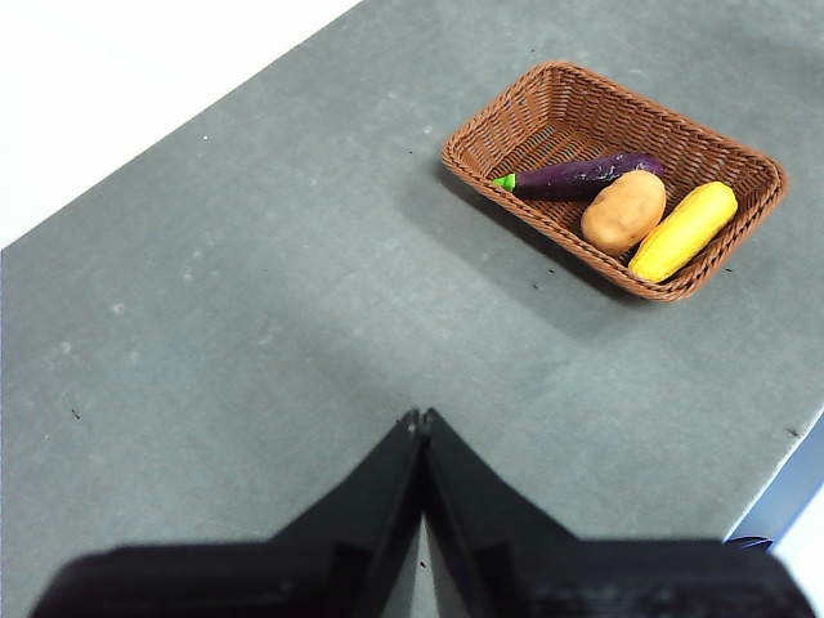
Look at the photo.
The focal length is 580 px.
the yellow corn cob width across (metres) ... 0.042
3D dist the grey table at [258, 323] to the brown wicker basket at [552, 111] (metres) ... 0.419
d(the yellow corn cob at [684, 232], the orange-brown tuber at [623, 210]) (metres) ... 0.056
